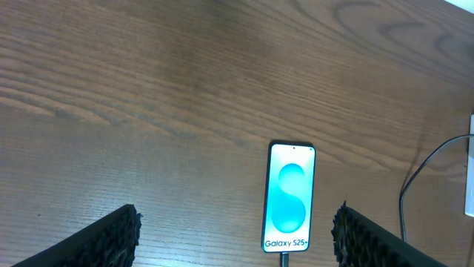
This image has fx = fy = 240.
- depth from camera for the phone near <292, 155>
Use metres.
- 0.355 m
